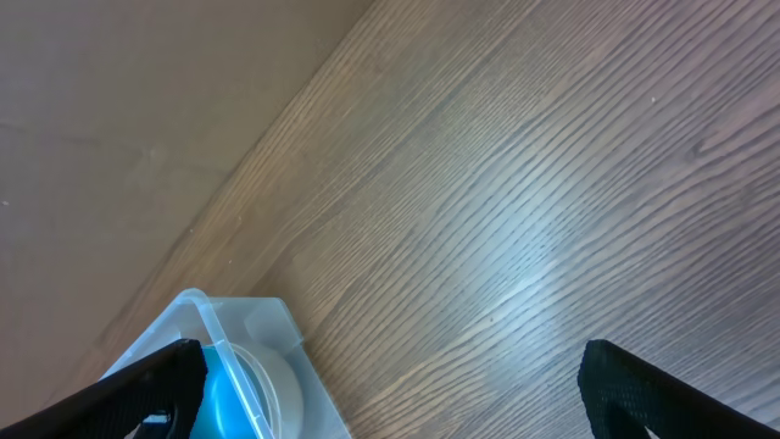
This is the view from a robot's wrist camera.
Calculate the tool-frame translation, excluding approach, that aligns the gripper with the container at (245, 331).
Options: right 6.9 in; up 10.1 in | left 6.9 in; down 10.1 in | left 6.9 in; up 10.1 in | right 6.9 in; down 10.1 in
left 6.9 in; down 10.1 in
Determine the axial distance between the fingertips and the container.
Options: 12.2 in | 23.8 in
12.2 in
